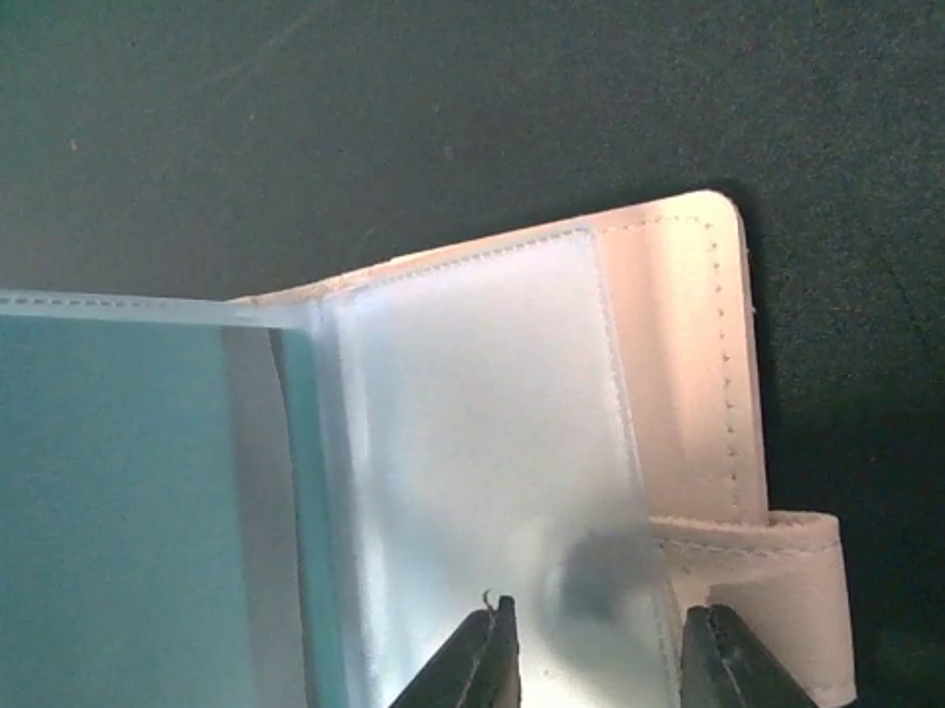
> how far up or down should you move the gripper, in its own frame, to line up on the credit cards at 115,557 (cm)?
0.9 up
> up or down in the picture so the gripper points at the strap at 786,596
up
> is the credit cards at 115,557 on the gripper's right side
No
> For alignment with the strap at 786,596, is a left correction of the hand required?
No
